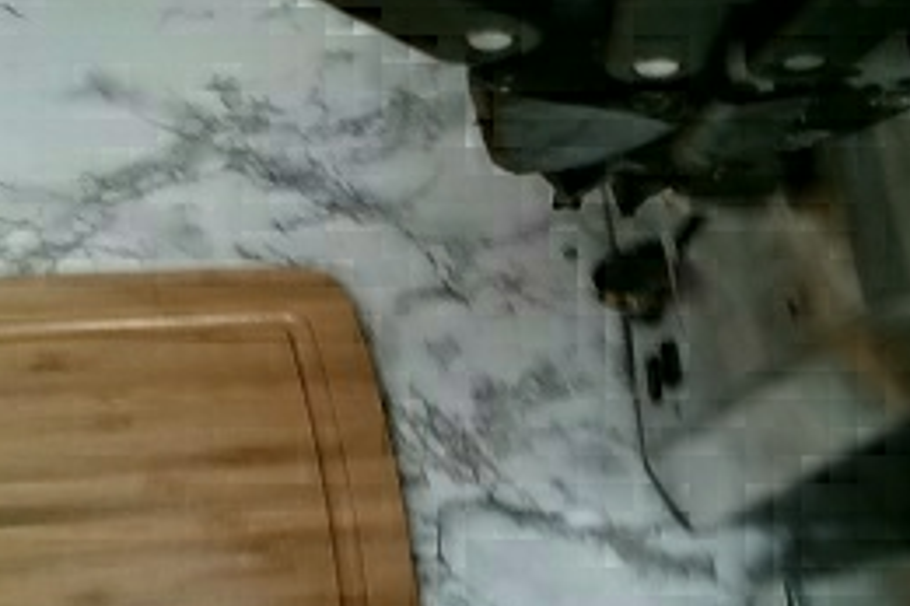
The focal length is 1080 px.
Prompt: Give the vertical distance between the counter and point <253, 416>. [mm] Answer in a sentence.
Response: Its height is 19 mm.

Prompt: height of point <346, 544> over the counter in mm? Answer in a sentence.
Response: It's 17 mm up.

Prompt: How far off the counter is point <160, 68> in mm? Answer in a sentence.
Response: Its height is 0 mm.

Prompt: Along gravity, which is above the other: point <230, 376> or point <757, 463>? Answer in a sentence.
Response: It's point <757, 463>.

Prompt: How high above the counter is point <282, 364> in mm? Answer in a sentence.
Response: It's 19 mm up.

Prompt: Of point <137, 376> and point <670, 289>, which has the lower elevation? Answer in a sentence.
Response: It's point <137, 376>.

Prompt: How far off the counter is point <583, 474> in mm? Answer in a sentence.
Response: Its height is 0 mm.

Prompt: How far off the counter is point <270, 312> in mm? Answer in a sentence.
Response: It's 18 mm up.

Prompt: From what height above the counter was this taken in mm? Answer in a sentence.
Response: The camera is at 380 mm.

